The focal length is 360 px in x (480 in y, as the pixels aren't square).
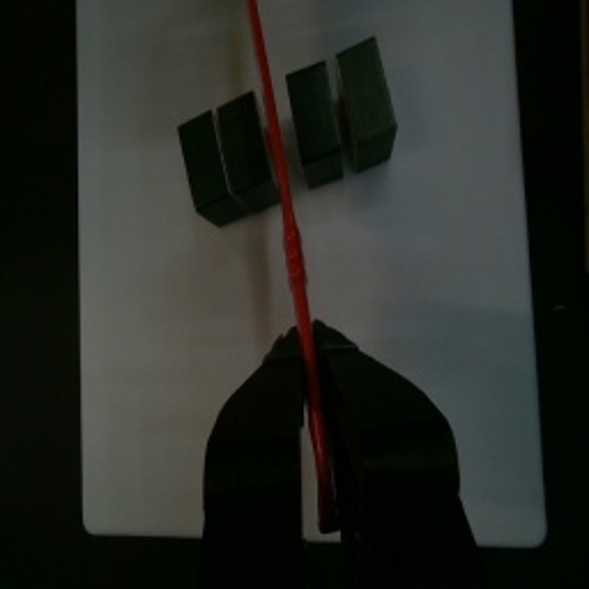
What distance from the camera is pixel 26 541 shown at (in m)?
0.24

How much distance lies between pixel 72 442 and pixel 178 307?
99 millimetres

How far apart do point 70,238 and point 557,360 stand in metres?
0.30

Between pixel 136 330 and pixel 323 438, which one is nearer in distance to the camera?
pixel 323 438

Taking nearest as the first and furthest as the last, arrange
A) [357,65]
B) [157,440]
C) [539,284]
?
[357,65] < [539,284] < [157,440]

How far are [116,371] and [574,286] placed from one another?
0.888 feet

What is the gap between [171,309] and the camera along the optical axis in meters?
0.23

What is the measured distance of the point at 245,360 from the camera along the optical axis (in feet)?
0.71

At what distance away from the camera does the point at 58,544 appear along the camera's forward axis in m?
0.23

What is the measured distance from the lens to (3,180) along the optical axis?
9.99 inches

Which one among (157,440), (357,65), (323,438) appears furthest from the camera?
(157,440)

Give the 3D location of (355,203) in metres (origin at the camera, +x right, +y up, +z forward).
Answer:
(0.034, 0.040, 0.210)

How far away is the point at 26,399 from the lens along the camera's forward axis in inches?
9.50

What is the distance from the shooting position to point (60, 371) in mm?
238

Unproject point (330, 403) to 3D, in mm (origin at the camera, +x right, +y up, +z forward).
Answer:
(9, -23, 101)

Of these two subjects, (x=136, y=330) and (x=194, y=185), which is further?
(x=136, y=330)

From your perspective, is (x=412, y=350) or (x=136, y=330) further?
(x=136, y=330)

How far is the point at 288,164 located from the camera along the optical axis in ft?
0.72

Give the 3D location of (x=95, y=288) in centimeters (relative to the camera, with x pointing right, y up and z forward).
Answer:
(-13.3, 0.3, 23.6)

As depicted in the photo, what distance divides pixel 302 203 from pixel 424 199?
0.230ft

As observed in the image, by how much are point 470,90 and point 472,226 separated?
0.06 meters

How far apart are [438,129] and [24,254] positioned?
0.28m

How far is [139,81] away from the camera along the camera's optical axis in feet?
0.78
